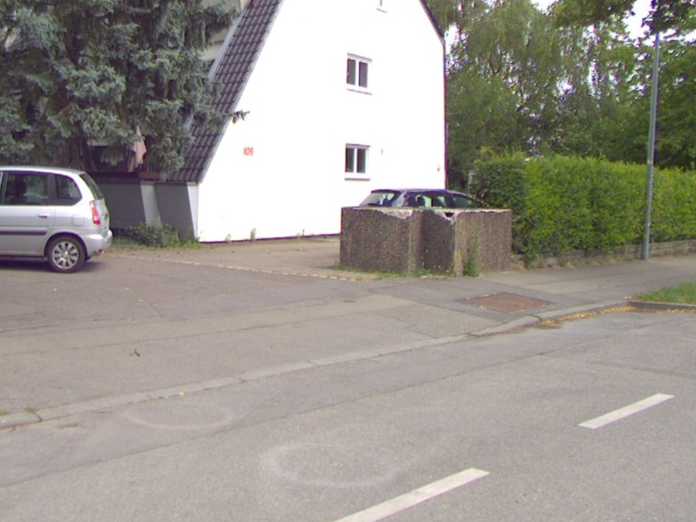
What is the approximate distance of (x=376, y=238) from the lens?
562 inches

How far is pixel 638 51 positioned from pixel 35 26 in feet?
103

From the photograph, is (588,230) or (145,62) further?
(588,230)

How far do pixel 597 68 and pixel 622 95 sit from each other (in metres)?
2.07

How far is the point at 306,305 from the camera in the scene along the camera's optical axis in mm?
10313

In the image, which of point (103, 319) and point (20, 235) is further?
point (20, 235)

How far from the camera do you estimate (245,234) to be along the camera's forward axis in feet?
69.3

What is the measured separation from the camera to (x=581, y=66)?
122 ft

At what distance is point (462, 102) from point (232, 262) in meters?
23.9

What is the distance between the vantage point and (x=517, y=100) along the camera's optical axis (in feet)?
117

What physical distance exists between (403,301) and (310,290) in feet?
4.17

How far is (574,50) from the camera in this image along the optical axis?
37383mm

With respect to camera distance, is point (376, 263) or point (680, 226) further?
point (680, 226)

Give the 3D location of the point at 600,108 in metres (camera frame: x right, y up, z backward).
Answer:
(10.72, 6.48, -37.90)

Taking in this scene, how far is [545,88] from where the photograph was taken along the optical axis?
36.7 meters

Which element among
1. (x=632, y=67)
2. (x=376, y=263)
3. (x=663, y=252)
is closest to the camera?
(x=376, y=263)

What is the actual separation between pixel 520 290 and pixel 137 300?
20.2 ft

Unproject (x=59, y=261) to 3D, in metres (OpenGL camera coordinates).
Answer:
(-4.46, -0.05, -11.90)

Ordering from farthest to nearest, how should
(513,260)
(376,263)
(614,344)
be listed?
(513,260) > (376,263) > (614,344)

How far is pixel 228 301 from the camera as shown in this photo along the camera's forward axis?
10.2 meters

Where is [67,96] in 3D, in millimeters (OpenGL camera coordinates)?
(-6095, 3471, -16584)

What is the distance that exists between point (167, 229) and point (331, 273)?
7175 mm

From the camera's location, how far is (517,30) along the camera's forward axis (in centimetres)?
3666
